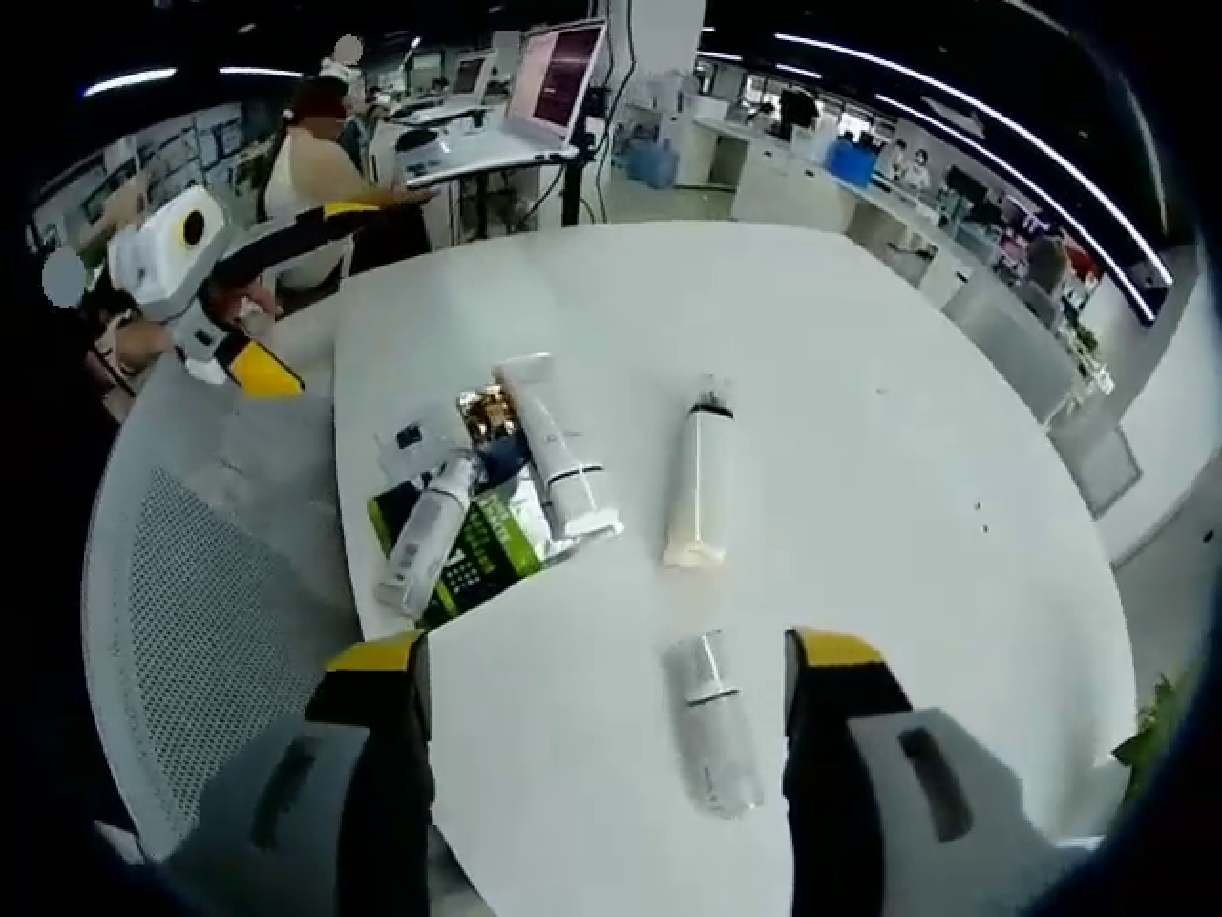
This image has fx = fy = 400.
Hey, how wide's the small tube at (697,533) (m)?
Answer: 0.037 m
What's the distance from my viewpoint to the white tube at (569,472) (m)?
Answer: 0.269 m
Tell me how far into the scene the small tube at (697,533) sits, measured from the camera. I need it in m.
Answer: 0.245 m
